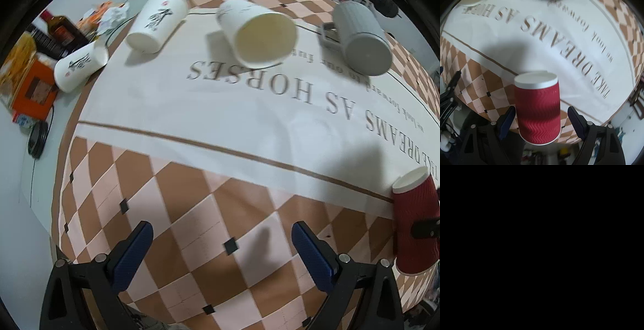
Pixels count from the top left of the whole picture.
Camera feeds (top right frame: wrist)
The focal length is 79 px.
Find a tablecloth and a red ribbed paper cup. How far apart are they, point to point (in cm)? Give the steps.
Tablecloth: at (529, 50), depth ~ 10.5 cm
Red ribbed paper cup: at (538, 111), depth ~ 9.0 cm
Offset in the image plane ~ 8.3 cm
Depth offset = 10.5 - 9.0 = 1.5 cm
Straight-line distance = sqrt(offset in the image plane**2 + depth offset**2) = sqrt(8.3**2 + 1.5**2) = 8.4 cm
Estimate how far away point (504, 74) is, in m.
0.125
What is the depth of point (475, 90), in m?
0.142
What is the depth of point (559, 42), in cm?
10.2
